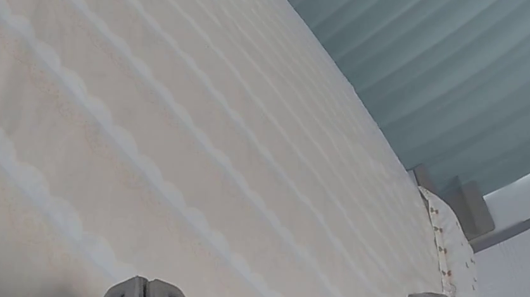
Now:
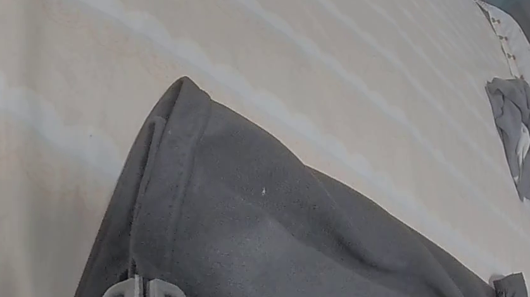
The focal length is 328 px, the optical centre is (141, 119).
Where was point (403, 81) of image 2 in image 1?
out of view
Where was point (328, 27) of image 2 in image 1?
out of view
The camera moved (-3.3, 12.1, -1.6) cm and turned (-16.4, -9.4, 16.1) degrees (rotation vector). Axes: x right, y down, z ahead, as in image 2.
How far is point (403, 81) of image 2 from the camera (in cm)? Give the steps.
In image 1: out of view, so can't triangulate
Estimated depth ~ 27.9 cm
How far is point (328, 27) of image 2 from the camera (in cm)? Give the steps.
In image 1: out of view, so can't triangulate
Estimated depth ~ 25.5 cm
